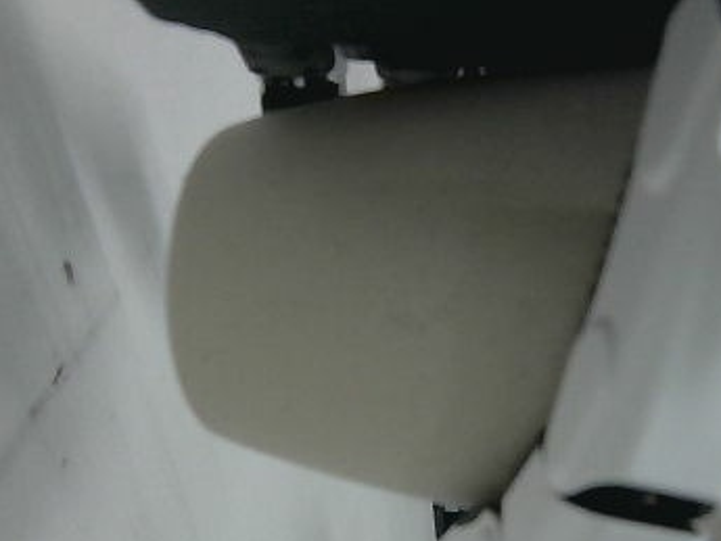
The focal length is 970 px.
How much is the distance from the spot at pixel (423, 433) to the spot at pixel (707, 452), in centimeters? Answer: 3.8 cm
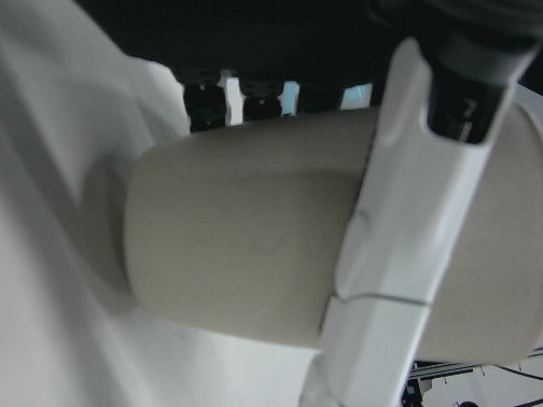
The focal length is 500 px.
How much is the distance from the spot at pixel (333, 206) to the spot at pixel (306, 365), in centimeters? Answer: 28.2 cm
